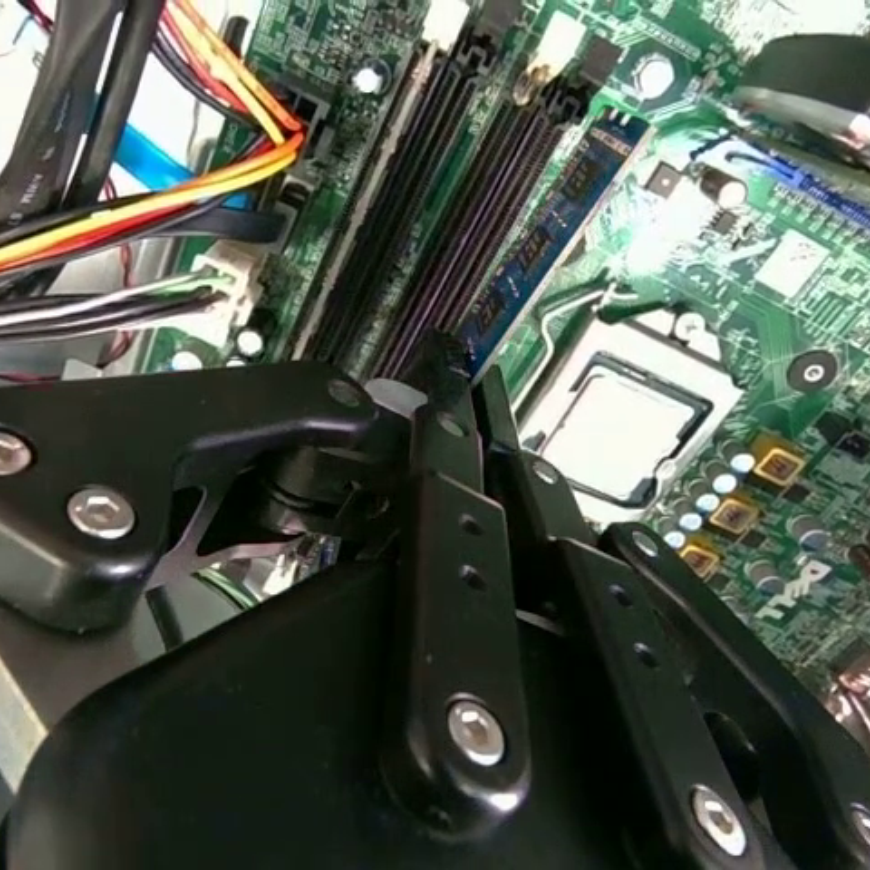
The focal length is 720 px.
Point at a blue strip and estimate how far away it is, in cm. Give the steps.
Location: (615, 135)
Opposite edges: (467, 359), (626, 116)
Size in the image = sqrt((626 - 467)**2 + (359 - 116)**2) = 290 px
Real size ~ 5.9 cm
Depth = focal length * real size / size in the image = 720 * 5.9 / 290 = 14.6 cm
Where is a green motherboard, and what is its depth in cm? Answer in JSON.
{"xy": [849, 336], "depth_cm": 17.6}
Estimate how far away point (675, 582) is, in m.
0.115
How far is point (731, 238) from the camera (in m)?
0.165
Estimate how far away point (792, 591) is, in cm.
22.0
